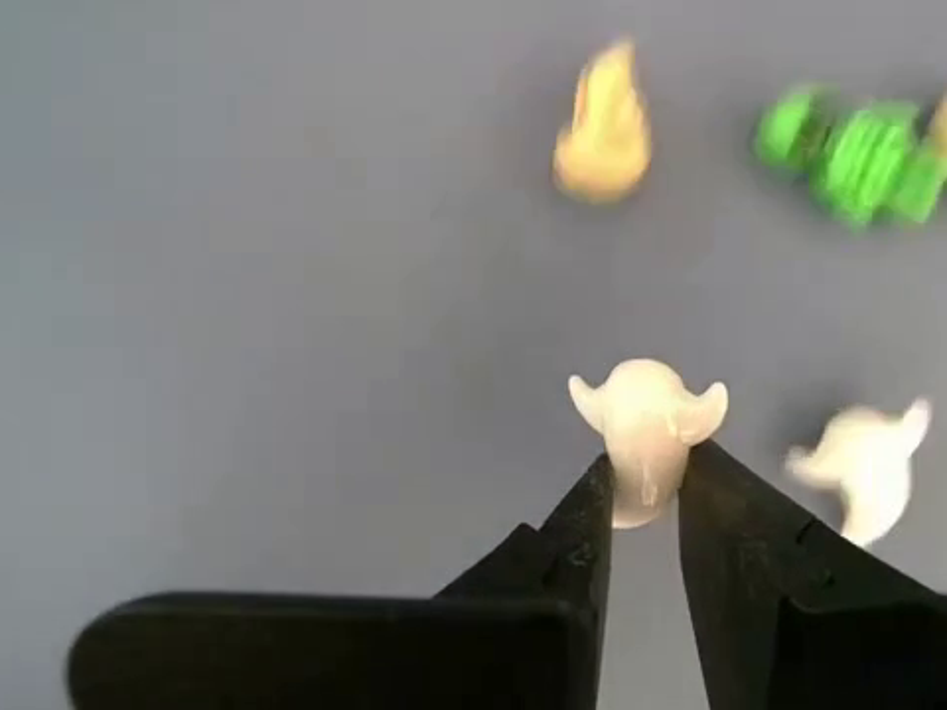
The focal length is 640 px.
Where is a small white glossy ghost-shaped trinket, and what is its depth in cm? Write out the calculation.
Location: (642, 411)
Opposite edges: (606, 451), (724, 412)
Apparent size = √((724 - 606)² + (451 - 412)²) = 124 px
Real size ≈ 2.0 cm
Depth = focal length × real size / apparent size = 640 × 2.0 / 124 = 10.3 cm
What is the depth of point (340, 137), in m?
0.112
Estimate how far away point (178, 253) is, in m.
0.113
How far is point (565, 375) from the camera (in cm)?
12.4
